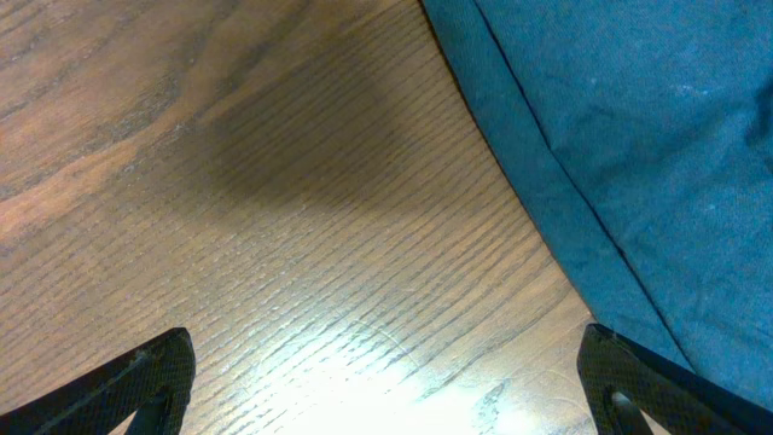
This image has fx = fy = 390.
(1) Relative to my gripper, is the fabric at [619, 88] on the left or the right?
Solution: Easy: right.
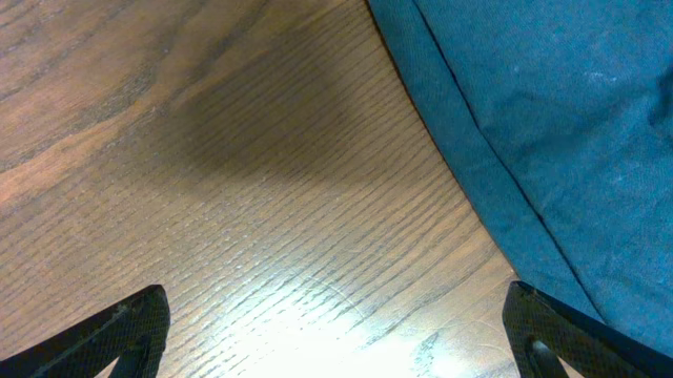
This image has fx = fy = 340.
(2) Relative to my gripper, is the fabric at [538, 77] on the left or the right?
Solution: Easy: right.
